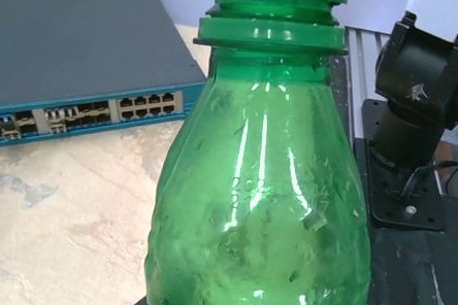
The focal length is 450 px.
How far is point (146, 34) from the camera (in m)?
0.513
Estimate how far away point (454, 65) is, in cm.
34.8
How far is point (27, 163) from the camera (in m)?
0.410
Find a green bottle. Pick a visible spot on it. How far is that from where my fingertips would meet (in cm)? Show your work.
Where the fingertips would meet: pixel (259, 284), depth ≈ 14.8 cm
Green bottle: pixel (258, 260), depth ≈ 8.2 cm
Forward = object depth − fingertip depth = 8.2 − 14.8 = -6.6 cm
Right of the fingertips ≈ 0.3 cm
Down from the fingertips ≈ -1.5 cm
Total distance = √(forward² + right² + down²) = √((-6.6)² + 0.3² + (-1.5)²) = 6.8 cm
